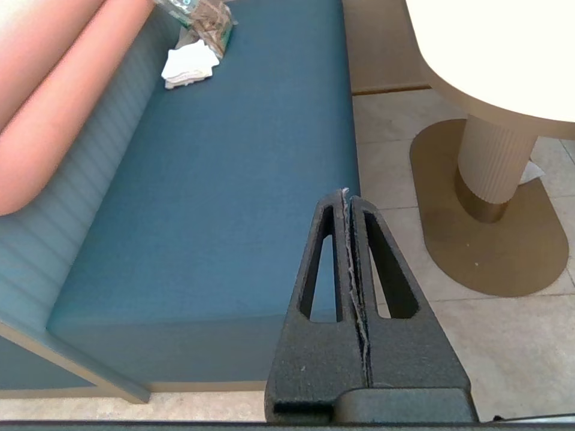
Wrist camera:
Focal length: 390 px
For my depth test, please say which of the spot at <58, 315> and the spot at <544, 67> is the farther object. spot at <58, 315>
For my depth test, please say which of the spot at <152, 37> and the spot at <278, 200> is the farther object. spot at <152, 37>
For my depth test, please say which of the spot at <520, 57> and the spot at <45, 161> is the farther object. spot at <45, 161>
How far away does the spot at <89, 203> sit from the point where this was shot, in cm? 76.7
